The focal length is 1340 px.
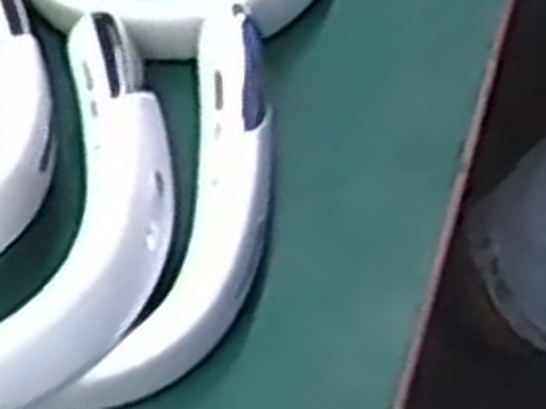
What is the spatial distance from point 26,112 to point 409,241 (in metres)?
0.192

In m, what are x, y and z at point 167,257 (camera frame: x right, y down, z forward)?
(-0.046, 0.023, 0.593)

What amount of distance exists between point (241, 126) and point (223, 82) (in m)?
0.027

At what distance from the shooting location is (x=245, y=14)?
0.659 meters

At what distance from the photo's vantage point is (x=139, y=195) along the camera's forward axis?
1.956 ft

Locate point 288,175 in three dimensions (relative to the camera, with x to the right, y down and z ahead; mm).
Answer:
(8, -14, 668)

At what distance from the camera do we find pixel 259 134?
0.639 meters

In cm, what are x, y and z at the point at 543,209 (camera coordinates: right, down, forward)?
(19.5, 0.3, 95.7)

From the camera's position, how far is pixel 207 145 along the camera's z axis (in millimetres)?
635

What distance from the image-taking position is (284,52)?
2.325 ft

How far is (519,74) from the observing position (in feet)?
3.617

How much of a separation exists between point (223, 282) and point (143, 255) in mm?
49

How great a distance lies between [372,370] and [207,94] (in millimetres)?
156

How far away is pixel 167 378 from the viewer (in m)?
0.605

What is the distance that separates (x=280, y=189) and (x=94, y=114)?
9.9cm

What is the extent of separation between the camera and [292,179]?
26.23 inches

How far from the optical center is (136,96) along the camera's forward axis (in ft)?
2.057
